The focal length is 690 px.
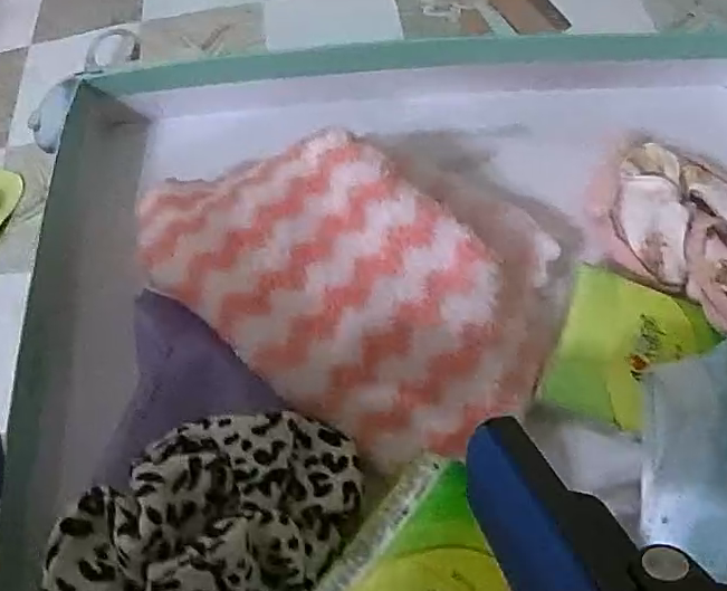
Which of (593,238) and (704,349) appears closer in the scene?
(704,349)

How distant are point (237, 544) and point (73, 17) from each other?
0.916ft

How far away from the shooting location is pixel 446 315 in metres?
0.20

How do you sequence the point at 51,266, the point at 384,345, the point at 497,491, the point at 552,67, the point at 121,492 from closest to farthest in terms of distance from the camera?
the point at 497,491 < the point at 121,492 < the point at 384,345 < the point at 51,266 < the point at 552,67

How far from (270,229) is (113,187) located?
0.297 ft

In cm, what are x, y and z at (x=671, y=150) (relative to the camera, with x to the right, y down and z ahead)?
(13.0, -5.6, 26.0)

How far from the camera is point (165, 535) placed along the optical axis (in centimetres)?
16.2

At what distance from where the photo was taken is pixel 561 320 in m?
0.22

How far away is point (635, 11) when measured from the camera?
0.29 meters

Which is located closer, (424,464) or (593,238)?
(424,464)

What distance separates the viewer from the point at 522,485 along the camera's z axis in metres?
0.10

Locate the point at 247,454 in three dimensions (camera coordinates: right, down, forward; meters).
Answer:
(-0.030, 0.043, 0.178)

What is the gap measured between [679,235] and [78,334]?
0.21 meters

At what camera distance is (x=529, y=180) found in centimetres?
25.5

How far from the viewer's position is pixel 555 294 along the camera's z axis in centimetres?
22.4

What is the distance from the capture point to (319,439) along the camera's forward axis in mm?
201

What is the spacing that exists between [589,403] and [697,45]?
6.51 inches

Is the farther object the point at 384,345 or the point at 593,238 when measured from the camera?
the point at 593,238

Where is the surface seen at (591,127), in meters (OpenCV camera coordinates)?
(0.095, -0.065, 0.264)

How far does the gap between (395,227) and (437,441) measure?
0.06 metres

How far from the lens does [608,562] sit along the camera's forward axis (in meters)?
0.08

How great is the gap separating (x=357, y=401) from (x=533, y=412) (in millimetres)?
59

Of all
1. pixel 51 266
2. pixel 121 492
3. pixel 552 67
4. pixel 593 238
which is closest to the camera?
pixel 121 492
